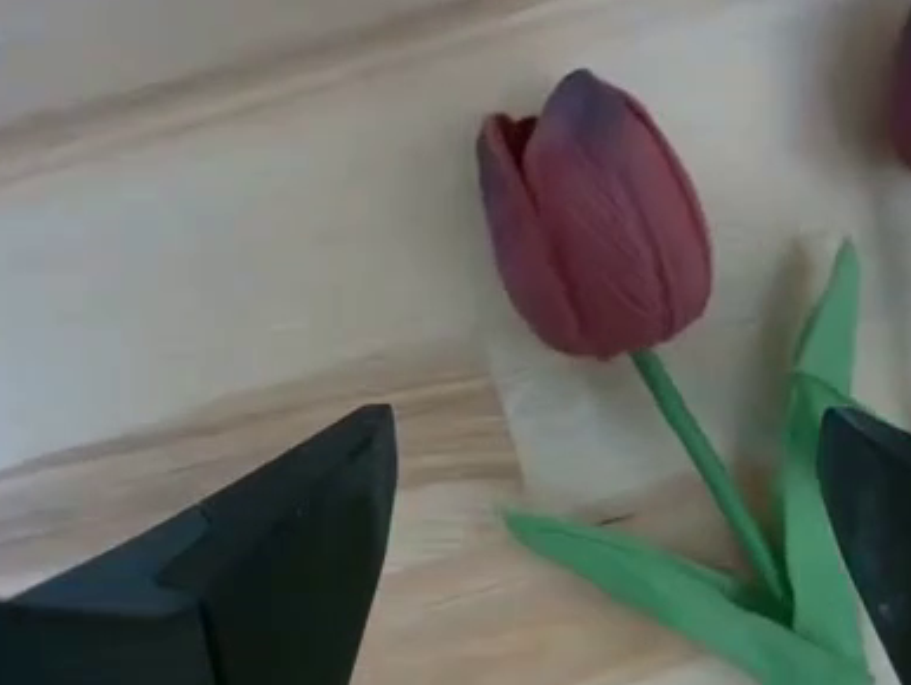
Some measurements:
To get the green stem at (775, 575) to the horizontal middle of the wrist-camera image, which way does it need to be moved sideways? left
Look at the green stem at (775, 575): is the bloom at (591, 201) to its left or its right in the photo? left
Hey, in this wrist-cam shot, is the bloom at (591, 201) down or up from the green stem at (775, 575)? up
